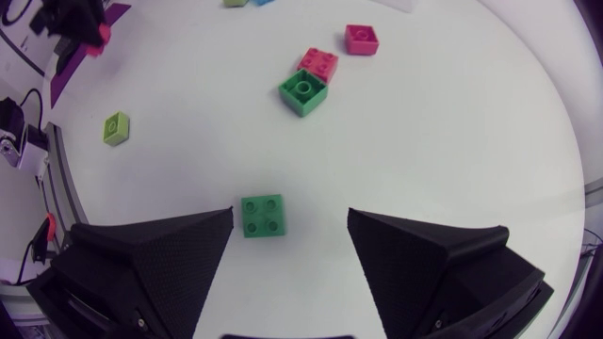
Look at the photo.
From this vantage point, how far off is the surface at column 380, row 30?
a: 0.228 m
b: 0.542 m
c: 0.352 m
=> a
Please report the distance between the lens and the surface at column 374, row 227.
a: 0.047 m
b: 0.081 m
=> b
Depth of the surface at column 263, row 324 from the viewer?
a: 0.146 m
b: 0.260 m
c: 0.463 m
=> a
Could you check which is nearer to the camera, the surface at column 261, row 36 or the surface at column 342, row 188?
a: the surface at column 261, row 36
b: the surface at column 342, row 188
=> b
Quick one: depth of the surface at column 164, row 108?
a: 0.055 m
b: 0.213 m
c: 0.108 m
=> b
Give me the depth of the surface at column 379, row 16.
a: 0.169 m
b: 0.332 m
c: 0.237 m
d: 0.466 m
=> c
